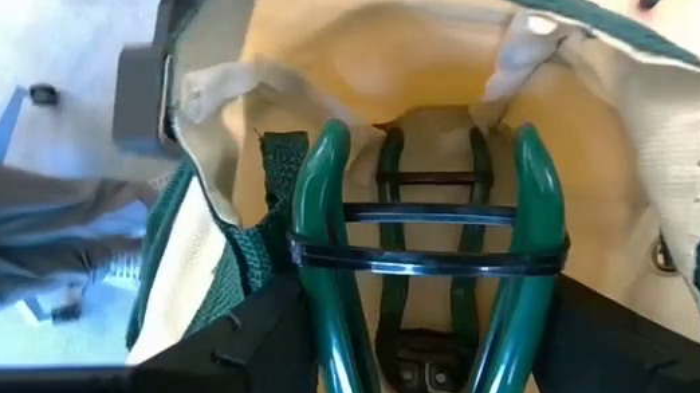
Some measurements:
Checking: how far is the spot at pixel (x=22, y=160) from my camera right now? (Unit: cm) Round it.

136

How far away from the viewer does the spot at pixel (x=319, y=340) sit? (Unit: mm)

88

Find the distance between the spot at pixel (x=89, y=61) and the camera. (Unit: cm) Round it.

132

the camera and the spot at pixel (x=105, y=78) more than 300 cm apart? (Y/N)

N

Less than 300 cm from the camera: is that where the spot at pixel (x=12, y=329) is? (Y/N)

Y

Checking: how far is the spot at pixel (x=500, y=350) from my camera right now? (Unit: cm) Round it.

8

